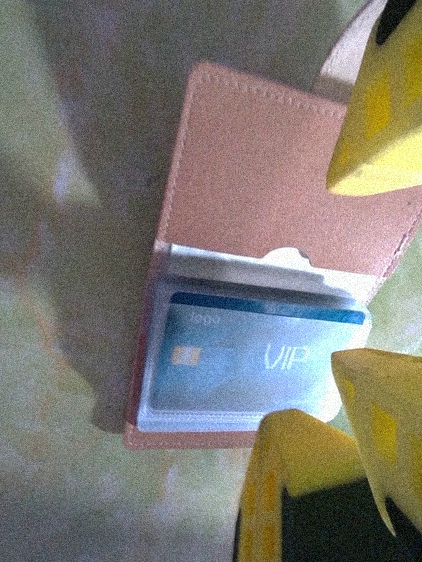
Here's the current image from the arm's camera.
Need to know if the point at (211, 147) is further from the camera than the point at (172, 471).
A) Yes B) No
B
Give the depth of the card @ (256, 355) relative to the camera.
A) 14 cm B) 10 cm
A
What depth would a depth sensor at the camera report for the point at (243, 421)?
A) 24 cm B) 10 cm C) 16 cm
C
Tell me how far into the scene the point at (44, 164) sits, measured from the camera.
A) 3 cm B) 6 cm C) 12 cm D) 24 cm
C
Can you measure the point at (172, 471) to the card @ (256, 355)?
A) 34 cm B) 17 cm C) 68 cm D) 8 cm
D
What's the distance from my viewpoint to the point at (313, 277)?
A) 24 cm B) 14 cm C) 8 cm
B
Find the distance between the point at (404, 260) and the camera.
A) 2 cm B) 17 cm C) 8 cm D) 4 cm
B
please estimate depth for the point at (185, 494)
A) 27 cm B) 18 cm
B
